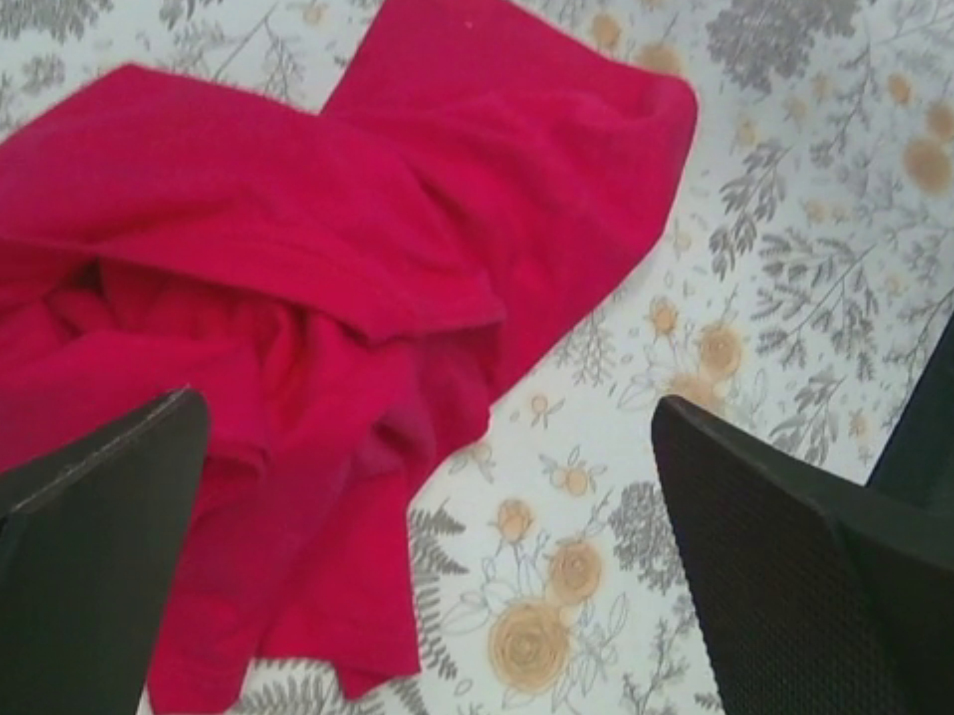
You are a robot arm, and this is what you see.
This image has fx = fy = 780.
Relative to the red cloth @ x=355, y=269, is the gripper positioned on the left or the right in this image? Answer in JSON.
=> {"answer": "right"}
moving the gripper 30 centimeters forward: do the fingertips end up short of the red cloth @ x=355, y=269? Answer in JSON.
=> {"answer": false}
